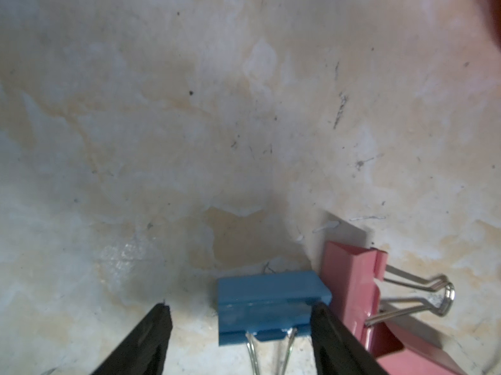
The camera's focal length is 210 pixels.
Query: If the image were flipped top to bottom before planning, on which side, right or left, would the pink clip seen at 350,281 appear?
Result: right
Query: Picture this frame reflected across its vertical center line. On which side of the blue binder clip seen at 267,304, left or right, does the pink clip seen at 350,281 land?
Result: left
